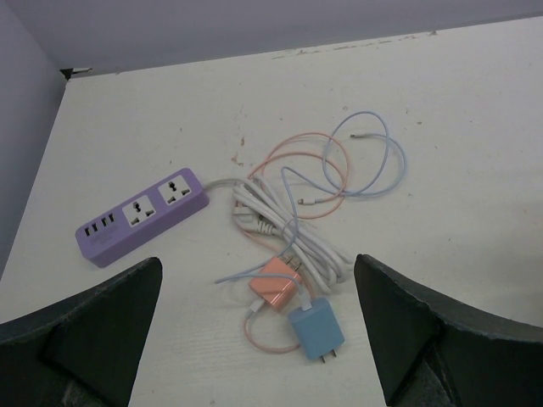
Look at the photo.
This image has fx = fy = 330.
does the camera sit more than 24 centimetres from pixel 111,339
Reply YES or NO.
NO.
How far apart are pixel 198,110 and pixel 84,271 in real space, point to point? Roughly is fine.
28 centimetres.
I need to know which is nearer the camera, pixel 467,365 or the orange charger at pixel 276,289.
Pixel 467,365.
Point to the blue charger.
315,332
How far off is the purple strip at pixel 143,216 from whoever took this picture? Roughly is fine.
40 centimetres.
